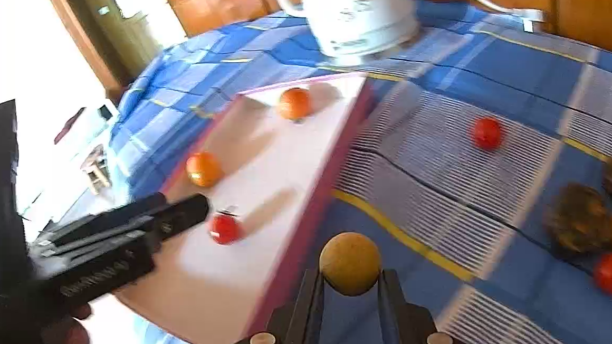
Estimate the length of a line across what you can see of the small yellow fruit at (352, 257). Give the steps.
Actual size ≈ 2.3 cm
Opposite edges: (336, 291), (364, 235)
Size in the image = √((364 - 336)² + (291 - 235)²) = 63 px
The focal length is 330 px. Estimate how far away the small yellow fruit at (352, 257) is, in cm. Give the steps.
Depth = focal length × actual size / size in the image = 330 × 2.3 / 63 = 12.0 cm
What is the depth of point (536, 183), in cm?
22.0
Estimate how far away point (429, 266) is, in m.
0.203
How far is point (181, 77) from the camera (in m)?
0.715
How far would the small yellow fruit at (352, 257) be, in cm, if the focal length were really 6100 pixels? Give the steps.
Depth = focal length × actual size / size in the image = 6100 × 2.3 / 63 = 222.7 cm
